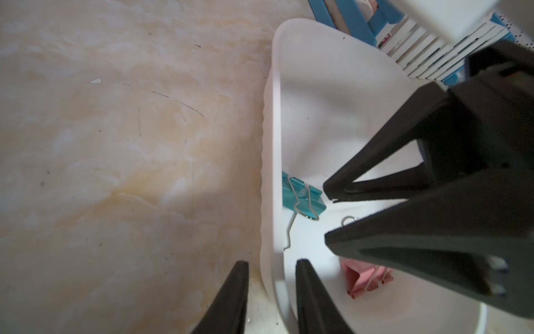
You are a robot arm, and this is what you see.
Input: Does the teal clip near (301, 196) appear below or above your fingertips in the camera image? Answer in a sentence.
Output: The teal clip near (301, 196) appears above the fingertips in the camera image.
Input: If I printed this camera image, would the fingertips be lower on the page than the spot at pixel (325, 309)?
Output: No.
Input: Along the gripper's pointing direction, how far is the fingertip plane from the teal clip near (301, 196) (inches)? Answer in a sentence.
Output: Depth-wise, along the approach, the teal clip near (301, 196) lies in front of the fingers by 3.1 in.
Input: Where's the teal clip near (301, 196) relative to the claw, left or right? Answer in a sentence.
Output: The teal clip near (301, 196) is positioned to the gripper's right.
